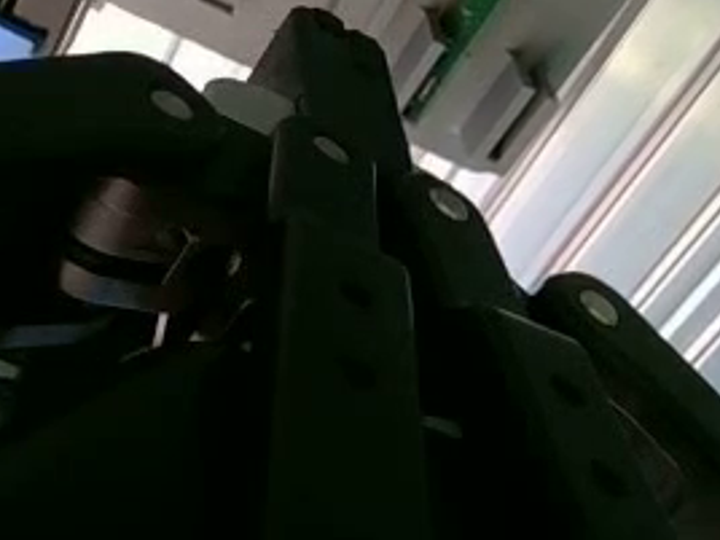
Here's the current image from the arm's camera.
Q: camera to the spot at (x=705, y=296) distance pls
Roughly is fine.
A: 462 mm.
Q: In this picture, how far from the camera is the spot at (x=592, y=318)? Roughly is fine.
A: 123 mm.
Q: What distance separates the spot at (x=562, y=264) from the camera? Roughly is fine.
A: 448 mm.
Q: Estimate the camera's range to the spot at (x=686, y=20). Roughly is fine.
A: 381 mm.
